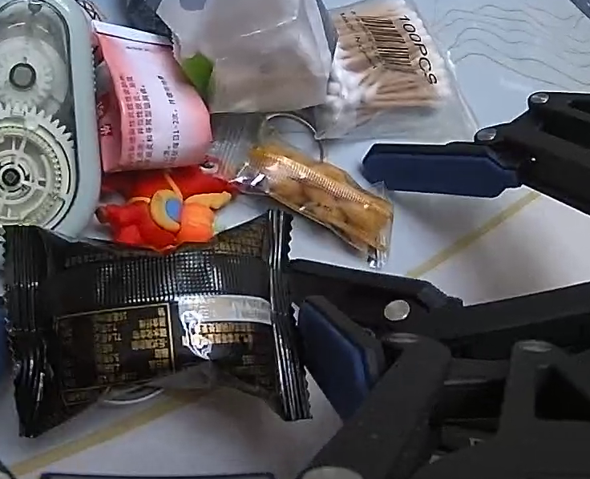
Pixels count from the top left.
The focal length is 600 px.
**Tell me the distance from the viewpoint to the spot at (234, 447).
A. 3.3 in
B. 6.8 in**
B

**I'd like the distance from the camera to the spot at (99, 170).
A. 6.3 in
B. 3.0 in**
A

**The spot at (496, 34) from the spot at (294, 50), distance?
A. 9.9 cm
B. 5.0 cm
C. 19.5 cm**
C

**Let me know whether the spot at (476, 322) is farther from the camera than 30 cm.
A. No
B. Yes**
A

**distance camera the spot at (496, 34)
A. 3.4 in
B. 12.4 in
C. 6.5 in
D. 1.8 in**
B

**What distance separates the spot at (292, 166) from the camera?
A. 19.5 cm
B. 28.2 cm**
A

